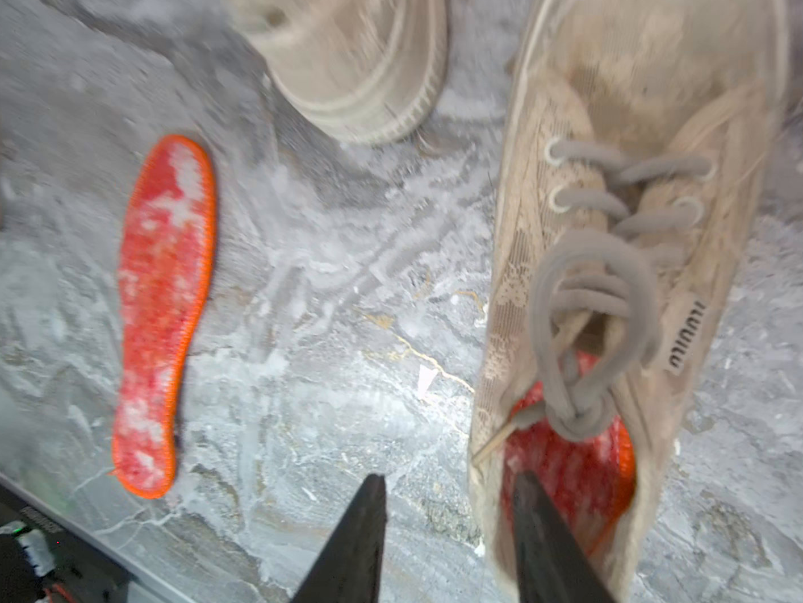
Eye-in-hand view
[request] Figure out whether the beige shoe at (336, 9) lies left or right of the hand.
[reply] Left.
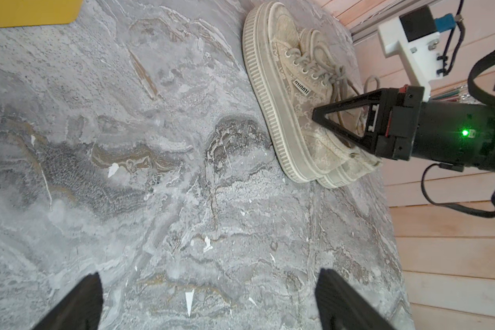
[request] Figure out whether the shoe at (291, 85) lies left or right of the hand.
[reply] Right.
